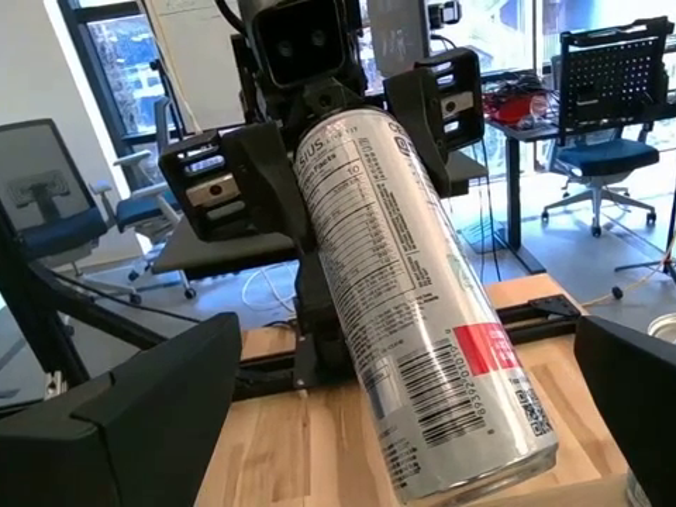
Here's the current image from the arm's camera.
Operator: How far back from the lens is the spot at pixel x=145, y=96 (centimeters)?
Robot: Approximately 335.1 centimeters.
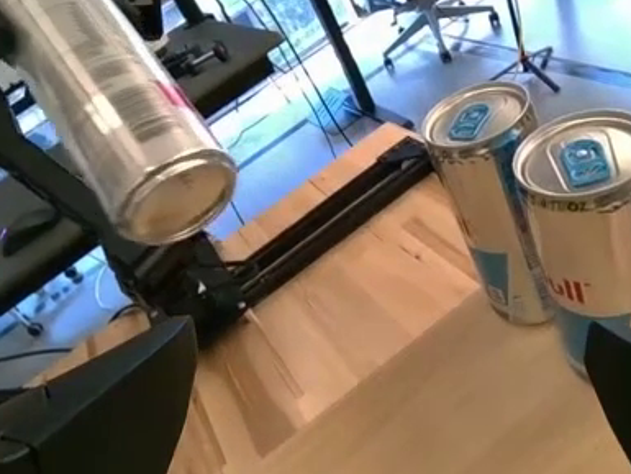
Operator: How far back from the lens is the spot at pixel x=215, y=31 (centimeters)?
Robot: Approximately 121.9 centimeters.
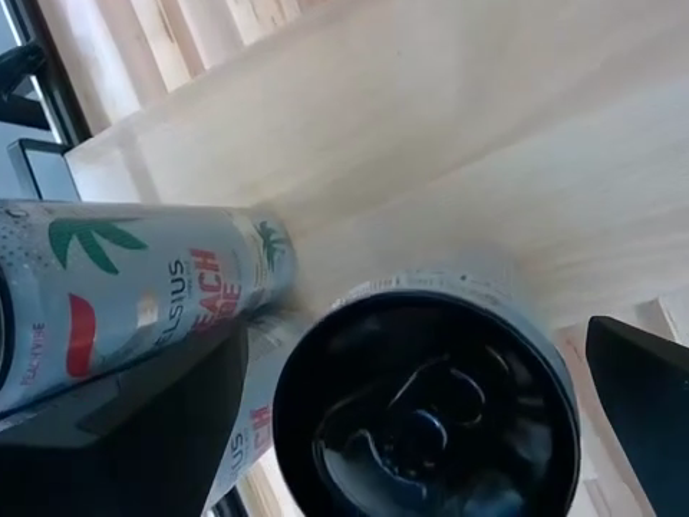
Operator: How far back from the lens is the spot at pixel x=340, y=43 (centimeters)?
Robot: Approximately 23.6 centimeters.
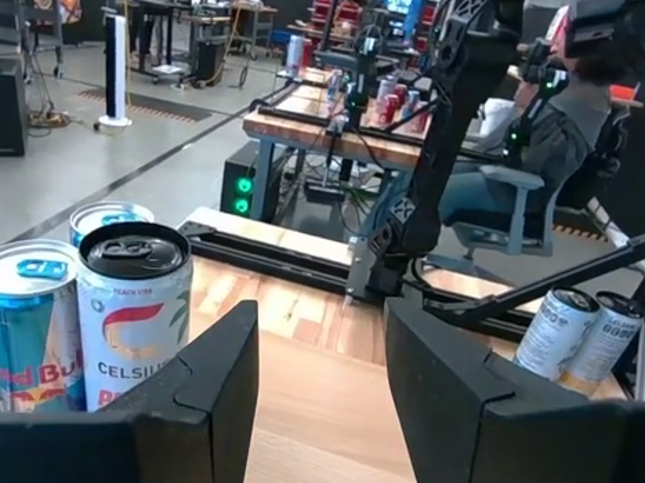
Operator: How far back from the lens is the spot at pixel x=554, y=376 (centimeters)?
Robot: Approximately 59.5 centimeters.
